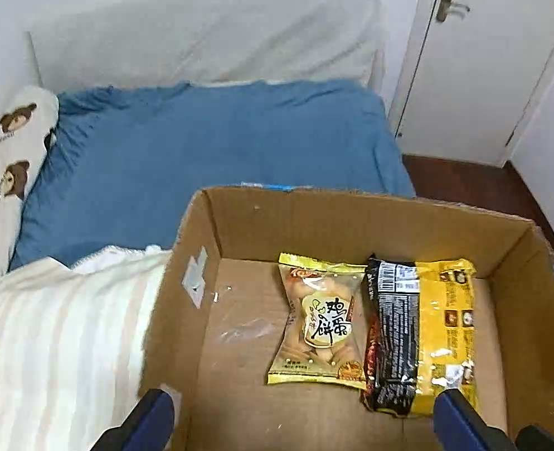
56 cm: is the black-and-yellow noodle packet near (422, 333) farther than that from the camera? Format: JSON -> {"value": false}
Say the depth of the yellow biscuit packet near (319, 327). Use centimetres. Format: JSON -> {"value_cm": 27}
When you look at this picture and think about how far things are from the camera, which would you say is nearer, the cardboard box near (344, 222) or the point at (489, 441)? Format: JSON -> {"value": "point at (489, 441)"}
Could you estimate how far the striped blanket near (38, 362) is from the camera? Use centimetres. Format: JSON -> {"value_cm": 27}
Which of the point at (443, 93) and the point at (520, 373) is the camera farther from? Format: JSON -> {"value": "point at (443, 93)"}
